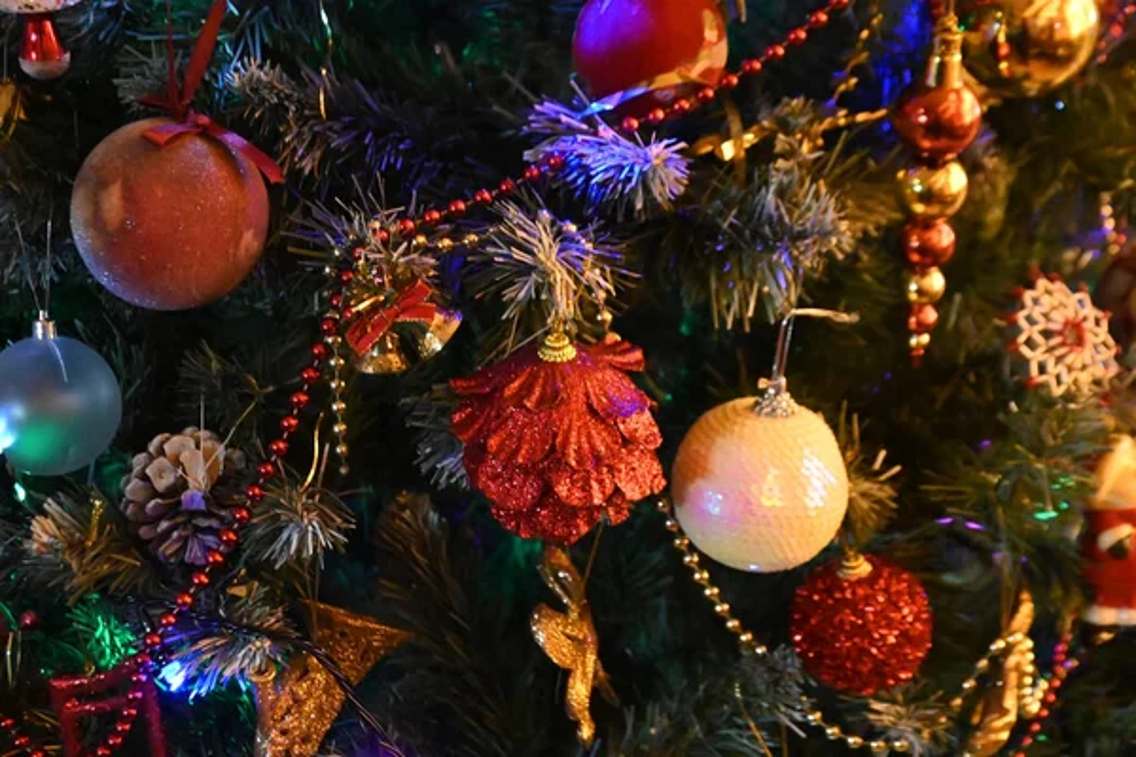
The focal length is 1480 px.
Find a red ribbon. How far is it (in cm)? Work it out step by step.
Position in the image: (390, 316)
Edges: (347, 341), (432, 292)
Size in pixels = √((432 - 347)² + (341 - 292)²) = 98 px
True size ≈ 3.8 cm
Distance = focal length × true size / size in pixels = 1480 × 3.8 / 98 = 57.4 cm
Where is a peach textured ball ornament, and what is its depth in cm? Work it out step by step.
Position in the image: (169, 216)
Edges: (74, 192), (264, 243)
Size in pixels = √((264 - 74)² + (243 - 192)²) = 197 px
True size ≈ 7.5 cm
Distance = focal length × true size / size in pixels = 1480 × 7.5 / 197 = 56.3 cm
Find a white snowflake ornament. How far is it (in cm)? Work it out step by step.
Position in the image: (1063, 339)
Edges: (1030, 288), (1095, 392)
Size in pixels = √((1095 - 1030)² + (392 - 288)²) = 123 px
True size ≈ 5.6 cm
Distance = focal length × true size / size in pixels = 1480 × 5.6 / 123 = 67.4 cm
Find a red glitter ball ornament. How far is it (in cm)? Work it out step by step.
Position in the image: (559, 438)
Edges: (451, 385), (665, 481)
Size in pixels = √((665 - 451)² + (481 - 385)²) = 235 px
True size ≈ 9.0 cm
Distance = focal length × true size / size in pixels = 1480 × 9.0 / 235 = 56.7 cm
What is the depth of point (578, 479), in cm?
56.5
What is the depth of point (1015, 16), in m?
0.627
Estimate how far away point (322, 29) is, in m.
0.640
